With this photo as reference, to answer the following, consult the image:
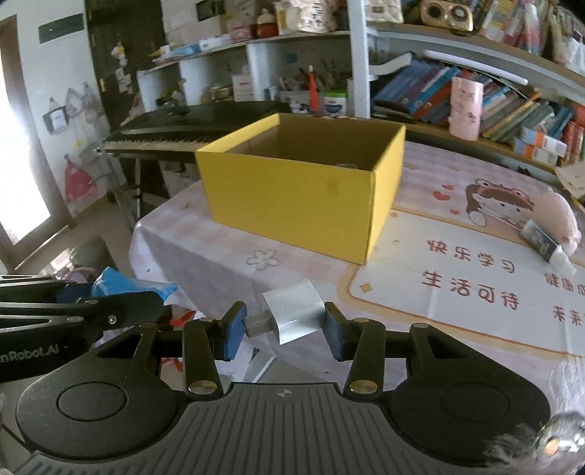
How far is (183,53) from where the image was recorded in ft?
3.016

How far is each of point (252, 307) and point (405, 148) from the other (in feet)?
1.766

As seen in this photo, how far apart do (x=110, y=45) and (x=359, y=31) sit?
6.640 ft

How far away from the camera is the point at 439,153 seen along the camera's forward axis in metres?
0.576

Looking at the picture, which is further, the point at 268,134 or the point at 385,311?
the point at 268,134

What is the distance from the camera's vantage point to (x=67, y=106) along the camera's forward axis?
1557 millimetres

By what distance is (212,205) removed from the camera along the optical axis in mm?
389

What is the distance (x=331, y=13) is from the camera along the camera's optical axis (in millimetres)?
569

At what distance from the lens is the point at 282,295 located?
0.446 feet

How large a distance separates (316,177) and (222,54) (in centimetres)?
121.4

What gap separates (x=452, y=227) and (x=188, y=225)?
40.7cm

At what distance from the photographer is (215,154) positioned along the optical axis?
0.324 meters

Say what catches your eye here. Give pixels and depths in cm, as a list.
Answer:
- white charger plug (293,316): 12.6 cm
- desk mat (475,278): 27.0 cm

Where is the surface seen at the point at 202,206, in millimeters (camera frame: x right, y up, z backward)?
(-139, 63, -454)

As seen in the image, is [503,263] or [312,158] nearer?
[503,263]

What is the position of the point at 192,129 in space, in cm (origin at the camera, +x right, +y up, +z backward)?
(-30.6, 38.7, -83.3)

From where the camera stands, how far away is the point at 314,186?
10.87 inches

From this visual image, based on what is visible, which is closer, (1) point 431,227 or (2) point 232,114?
(1) point 431,227
